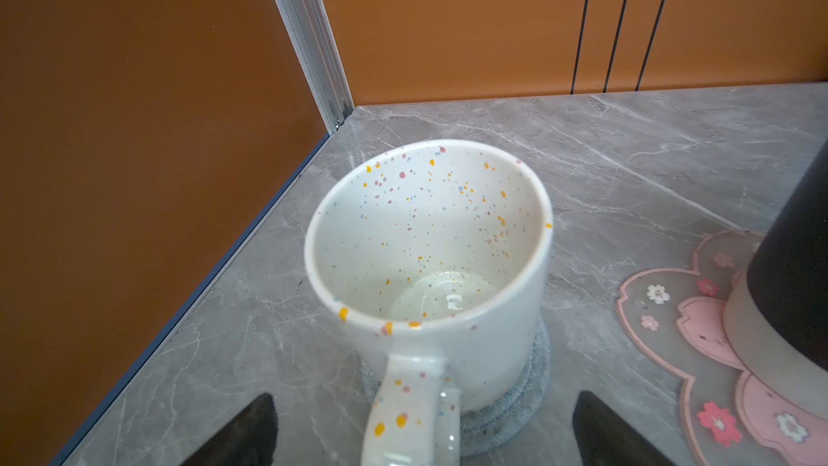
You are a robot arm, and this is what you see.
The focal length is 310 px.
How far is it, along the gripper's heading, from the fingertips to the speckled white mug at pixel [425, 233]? around 97 mm
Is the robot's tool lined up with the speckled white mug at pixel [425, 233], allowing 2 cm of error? yes
